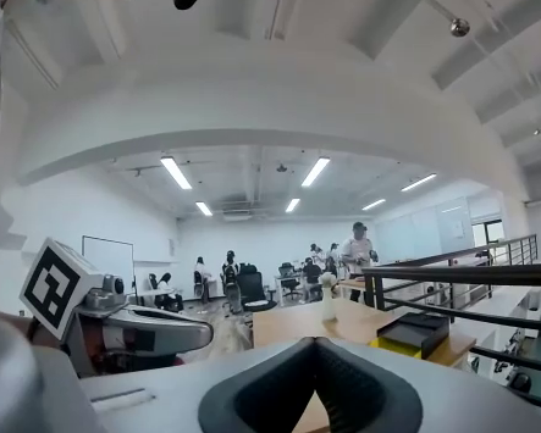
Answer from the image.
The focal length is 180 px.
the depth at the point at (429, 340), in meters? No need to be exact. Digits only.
0.37
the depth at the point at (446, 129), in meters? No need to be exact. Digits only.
1.86
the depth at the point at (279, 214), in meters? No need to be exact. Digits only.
6.25
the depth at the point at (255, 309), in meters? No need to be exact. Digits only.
2.87
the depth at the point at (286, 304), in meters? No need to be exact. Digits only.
4.43
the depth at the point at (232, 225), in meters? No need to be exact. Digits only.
6.25
